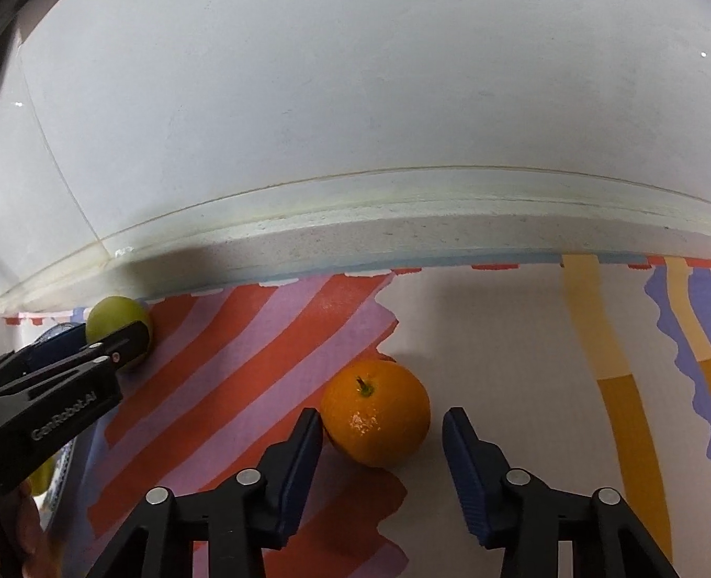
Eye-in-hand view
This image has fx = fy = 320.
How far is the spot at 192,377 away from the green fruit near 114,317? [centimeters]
Approx. 6.5 centimeters.
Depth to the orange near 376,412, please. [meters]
Approx. 0.097 meters.
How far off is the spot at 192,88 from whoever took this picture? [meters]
Approx. 0.120 meters.
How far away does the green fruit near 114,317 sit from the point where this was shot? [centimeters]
Approx. 15.5 centimeters.
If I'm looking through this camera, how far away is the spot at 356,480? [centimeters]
Approx. 11.0 centimeters.
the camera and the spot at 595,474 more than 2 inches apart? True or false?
True.
